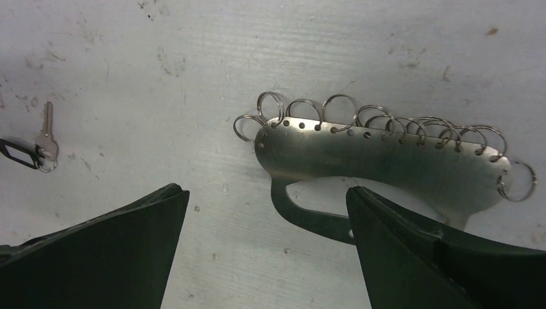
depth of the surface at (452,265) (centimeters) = 6
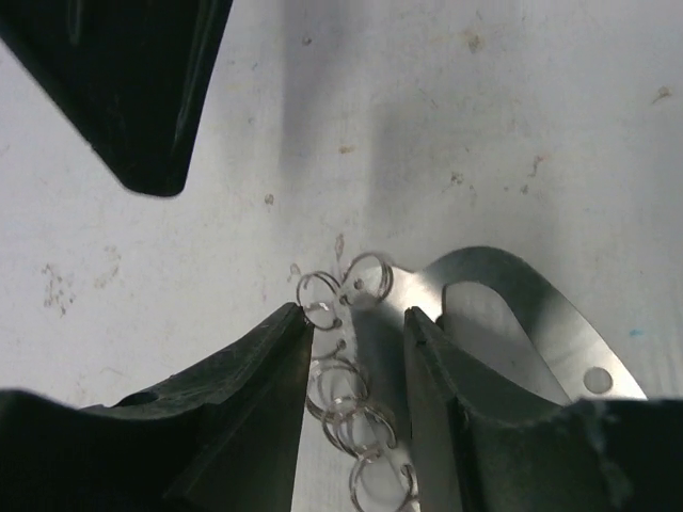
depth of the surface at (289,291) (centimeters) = 20
